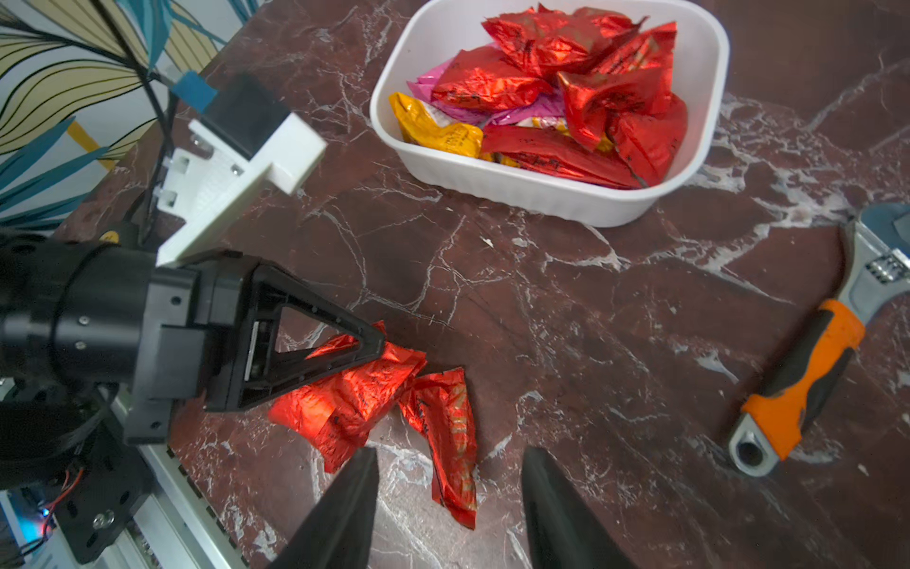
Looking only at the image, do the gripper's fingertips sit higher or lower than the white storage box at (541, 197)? lower
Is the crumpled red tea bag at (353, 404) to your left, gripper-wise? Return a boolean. true
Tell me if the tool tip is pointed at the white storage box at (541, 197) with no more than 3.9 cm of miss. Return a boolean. false
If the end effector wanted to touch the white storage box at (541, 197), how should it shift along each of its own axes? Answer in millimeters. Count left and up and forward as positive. (-68, 33, 177)
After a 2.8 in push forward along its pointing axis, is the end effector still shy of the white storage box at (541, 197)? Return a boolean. true
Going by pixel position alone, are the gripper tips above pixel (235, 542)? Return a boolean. true
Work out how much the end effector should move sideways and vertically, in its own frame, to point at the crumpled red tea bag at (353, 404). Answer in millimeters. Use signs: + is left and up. (56, -58)
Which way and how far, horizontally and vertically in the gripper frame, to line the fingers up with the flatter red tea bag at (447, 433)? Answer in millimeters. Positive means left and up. (1, -94)
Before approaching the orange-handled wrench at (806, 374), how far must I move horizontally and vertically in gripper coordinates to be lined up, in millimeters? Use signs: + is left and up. (-219, -47)
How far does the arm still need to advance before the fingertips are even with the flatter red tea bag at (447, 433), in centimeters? 9
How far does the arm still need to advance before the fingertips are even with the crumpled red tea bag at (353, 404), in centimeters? 8
